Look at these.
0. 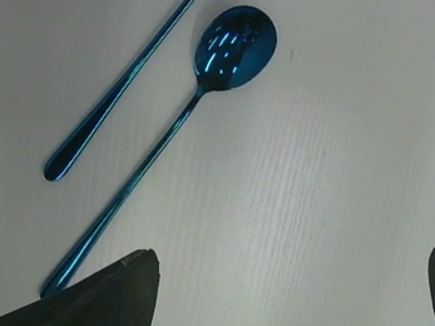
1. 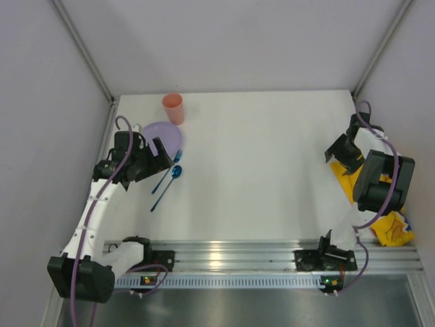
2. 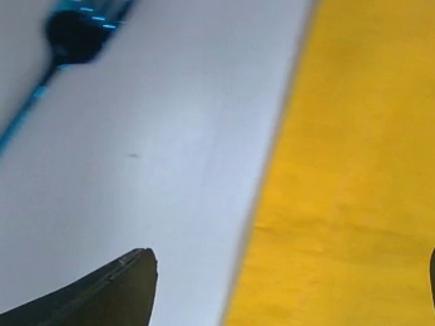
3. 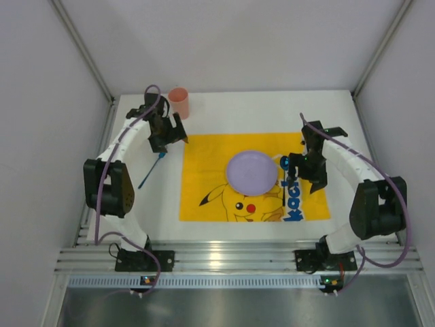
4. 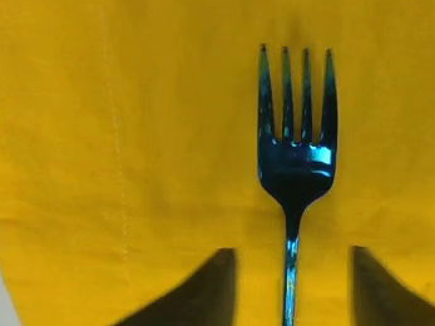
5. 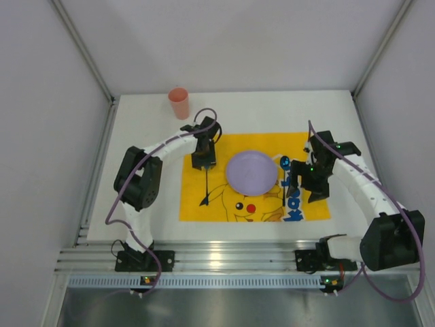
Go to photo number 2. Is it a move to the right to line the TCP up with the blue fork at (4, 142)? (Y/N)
N
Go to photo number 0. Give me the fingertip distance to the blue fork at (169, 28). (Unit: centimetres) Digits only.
18.4
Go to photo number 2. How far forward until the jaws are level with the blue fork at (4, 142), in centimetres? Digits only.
7.1
